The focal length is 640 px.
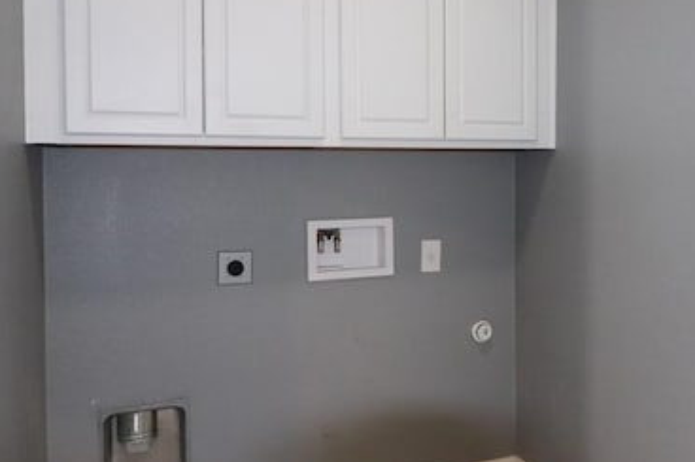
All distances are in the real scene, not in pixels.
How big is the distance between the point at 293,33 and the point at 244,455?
5.02 feet

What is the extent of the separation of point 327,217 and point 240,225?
32 centimetres

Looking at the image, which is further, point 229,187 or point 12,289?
point 229,187

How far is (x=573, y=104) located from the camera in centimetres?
220

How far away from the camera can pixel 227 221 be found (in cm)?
238

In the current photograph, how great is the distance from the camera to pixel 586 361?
222cm

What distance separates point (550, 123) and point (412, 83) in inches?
22.3

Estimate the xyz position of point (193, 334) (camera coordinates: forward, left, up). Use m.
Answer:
(2.39, 0.53, -0.36)

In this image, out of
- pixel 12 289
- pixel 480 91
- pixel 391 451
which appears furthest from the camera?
pixel 391 451

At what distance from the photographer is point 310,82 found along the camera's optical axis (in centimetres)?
207

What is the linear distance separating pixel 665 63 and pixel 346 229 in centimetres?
130

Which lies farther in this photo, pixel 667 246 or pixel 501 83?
pixel 501 83

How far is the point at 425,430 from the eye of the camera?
8.70 ft

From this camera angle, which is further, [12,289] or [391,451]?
[391,451]

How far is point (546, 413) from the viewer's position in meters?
2.50

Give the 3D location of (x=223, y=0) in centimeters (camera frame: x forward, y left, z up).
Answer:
(197, 37, 70)

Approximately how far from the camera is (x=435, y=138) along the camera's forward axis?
220 cm

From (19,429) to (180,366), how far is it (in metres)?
0.59

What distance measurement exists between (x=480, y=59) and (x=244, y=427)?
160 cm

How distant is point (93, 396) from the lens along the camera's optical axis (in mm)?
2317

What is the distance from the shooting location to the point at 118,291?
231cm

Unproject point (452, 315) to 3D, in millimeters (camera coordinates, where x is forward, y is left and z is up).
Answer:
(2640, -441, -352)

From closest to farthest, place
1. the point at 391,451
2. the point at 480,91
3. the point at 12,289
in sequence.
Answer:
the point at 12,289 < the point at 480,91 < the point at 391,451
